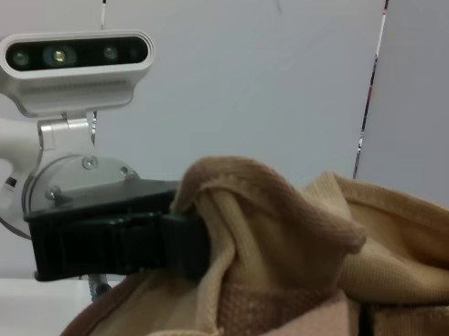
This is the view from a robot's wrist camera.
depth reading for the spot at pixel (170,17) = 750 millimeters
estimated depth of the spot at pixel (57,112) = 332 millimeters
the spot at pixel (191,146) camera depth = 793 millimeters
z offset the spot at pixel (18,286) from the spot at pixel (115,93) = 438 millimeters
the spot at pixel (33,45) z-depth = 307 millimeters
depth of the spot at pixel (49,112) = 330 millimeters
